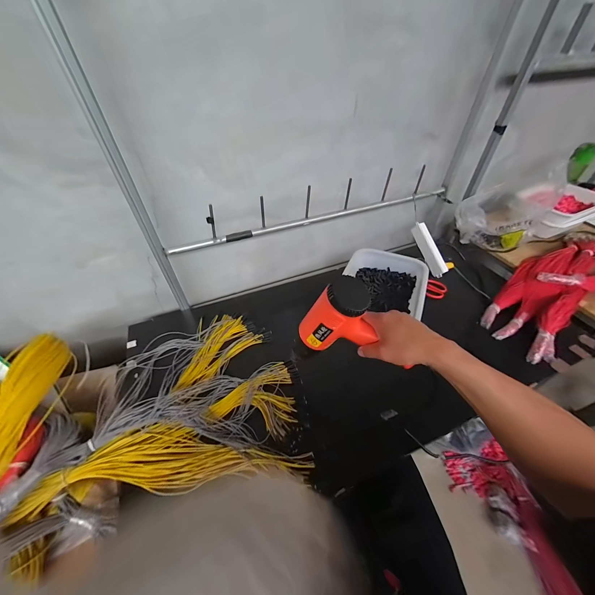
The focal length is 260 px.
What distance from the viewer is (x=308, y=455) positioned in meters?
0.53

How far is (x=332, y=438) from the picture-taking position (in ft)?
2.75

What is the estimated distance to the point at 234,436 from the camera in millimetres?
555

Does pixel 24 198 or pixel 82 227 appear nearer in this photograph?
pixel 24 198

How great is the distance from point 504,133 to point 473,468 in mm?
1225

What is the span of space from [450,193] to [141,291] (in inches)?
43.25

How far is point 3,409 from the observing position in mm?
503

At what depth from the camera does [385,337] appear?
395 millimetres

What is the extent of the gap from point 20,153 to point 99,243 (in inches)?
8.57

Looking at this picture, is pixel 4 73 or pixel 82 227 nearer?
pixel 4 73

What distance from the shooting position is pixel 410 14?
58.7 centimetres

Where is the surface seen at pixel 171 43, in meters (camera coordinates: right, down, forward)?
(-0.251, -0.508, 0.520)

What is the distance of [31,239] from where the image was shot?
0.62 m

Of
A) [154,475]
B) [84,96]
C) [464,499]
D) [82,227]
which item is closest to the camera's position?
[84,96]

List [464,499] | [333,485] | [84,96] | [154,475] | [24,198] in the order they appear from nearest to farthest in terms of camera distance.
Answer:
1. [84,96]
2. [154,475]
3. [24,198]
4. [333,485]
5. [464,499]

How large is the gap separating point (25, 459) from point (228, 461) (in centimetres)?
37.8

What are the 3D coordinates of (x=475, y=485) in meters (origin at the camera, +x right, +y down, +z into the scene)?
(0.692, 0.731, 1.015)

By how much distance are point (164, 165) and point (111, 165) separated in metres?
0.14

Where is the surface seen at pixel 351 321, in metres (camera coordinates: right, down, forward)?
(0.092, 0.041, 0.443)

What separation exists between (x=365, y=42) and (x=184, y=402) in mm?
938

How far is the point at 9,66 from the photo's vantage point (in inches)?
17.94

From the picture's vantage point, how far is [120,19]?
463 mm

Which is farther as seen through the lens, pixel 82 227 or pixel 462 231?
pixel 462 231
